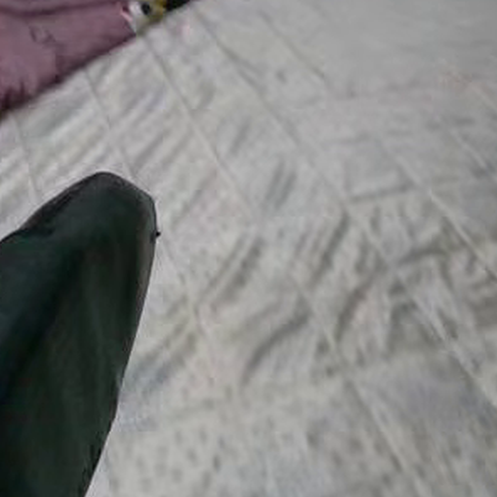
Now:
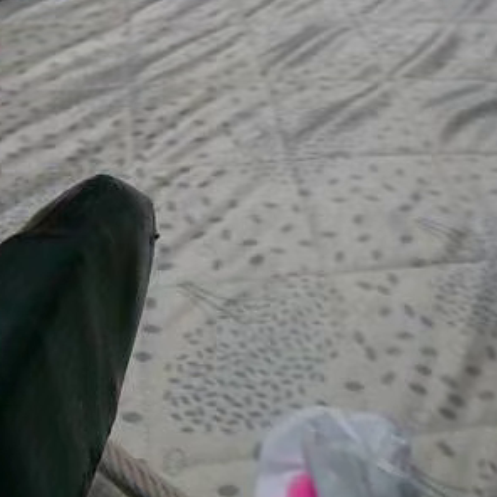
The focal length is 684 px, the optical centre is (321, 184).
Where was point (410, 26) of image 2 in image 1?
[217, 233]
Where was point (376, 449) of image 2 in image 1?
out of view
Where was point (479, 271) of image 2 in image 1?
out of view
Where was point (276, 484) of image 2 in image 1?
out of view
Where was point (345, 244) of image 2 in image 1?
out of view
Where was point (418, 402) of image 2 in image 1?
out of view
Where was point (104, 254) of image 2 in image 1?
on the gripper
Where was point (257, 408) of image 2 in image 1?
out of view
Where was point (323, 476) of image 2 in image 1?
out of view
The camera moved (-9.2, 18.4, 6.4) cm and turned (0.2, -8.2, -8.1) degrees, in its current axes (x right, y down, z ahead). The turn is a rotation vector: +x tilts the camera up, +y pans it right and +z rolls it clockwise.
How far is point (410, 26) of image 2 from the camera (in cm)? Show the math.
Same point in image 1: (217, 233)
Lens distortion: small
Corrected for the turn = (217, 233) rotated by (-0.2, 8.2, 8.1) degrees = (309, 227)
Shift in y = 227 − 26 = 201 px
Pixels from centre = 227 − 184 = 43 px
Depth = (focal length × move down − pixels from centre × move ahead) ÷ shift = (684 × 18.4 − 43 × 6.4) ÷ 201 = (12585.6 − 275.2) ÷ 201 = 12310.4 ÷ 201 = 61.2 cm
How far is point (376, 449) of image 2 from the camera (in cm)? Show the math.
Same point in image 1: out of view, so can't triangulate
Depth by eye ≈ 25.9 cm
